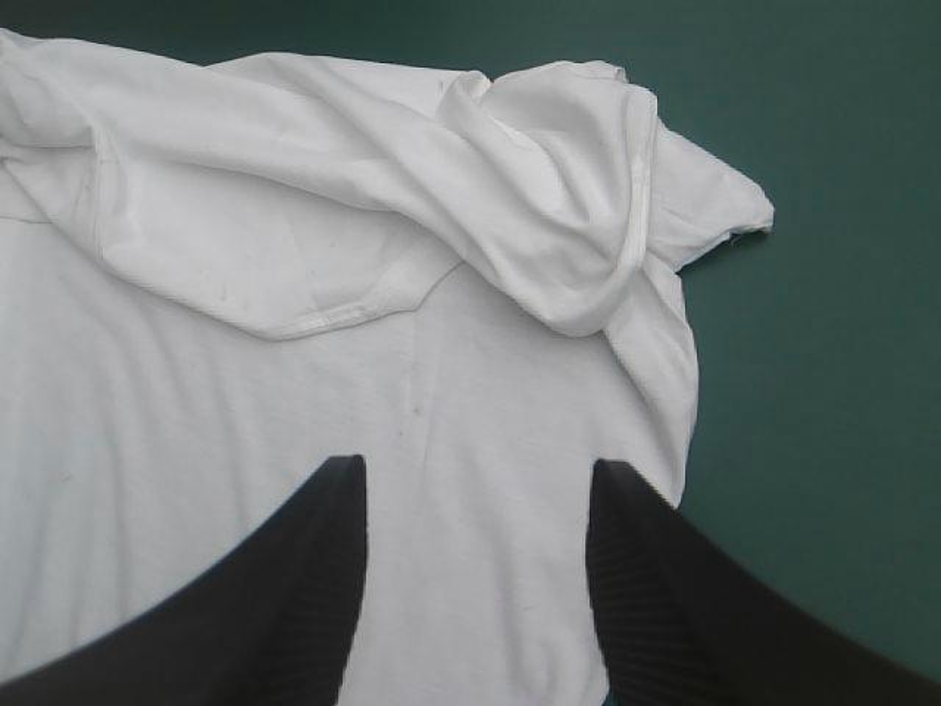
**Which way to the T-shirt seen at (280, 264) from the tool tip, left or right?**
I'm going with left.

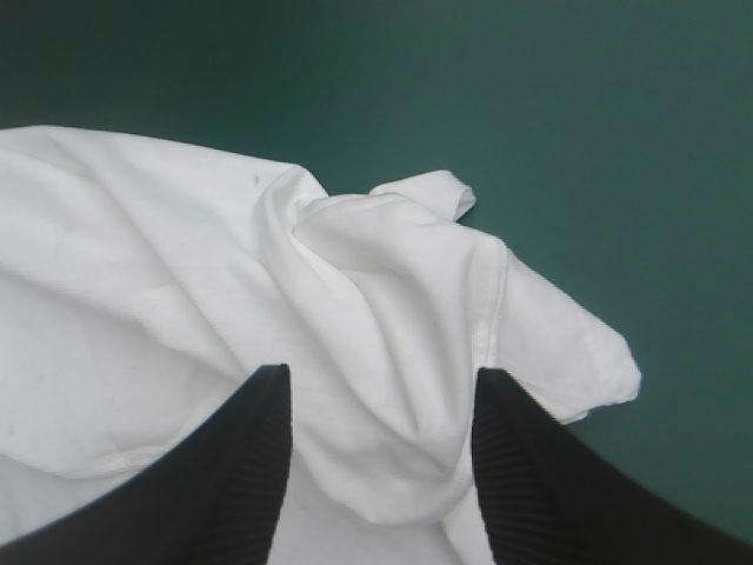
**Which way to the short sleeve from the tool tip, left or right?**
I'm going with right.

